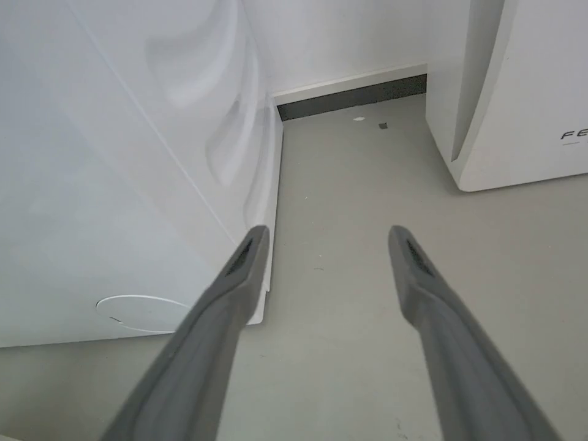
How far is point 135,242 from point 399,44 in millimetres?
611

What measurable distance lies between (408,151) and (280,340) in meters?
0.407

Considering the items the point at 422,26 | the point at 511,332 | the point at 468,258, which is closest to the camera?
the point at 511,332

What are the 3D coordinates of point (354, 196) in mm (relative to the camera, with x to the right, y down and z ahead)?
(108, -42, 525)

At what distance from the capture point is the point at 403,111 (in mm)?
640

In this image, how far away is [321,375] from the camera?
1.157ft

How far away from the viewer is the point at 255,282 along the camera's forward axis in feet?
0.296

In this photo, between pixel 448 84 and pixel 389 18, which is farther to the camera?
pixel 389 18

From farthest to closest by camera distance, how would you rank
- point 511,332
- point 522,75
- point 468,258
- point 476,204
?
point 476,204 > point 468,258 > point 511,332 > point 522,75

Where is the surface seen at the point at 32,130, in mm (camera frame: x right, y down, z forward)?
(-142, -49, 171)

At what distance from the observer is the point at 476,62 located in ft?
1.054

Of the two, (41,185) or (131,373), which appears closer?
(41,185)

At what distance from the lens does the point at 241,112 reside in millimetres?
438

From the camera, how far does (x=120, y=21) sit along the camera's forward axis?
21.5 centimetres

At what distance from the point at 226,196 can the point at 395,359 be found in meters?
0.268

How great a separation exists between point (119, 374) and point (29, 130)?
14.85 inches

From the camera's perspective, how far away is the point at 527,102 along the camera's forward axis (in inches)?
12.33

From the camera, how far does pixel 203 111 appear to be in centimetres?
31.8

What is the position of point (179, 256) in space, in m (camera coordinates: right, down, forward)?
(-0.097, 0.031, 0.266)

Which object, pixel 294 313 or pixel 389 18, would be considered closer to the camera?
pixel 294 313

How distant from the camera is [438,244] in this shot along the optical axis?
41.8cm

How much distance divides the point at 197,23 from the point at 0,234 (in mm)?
278

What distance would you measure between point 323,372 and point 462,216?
0.299 meters
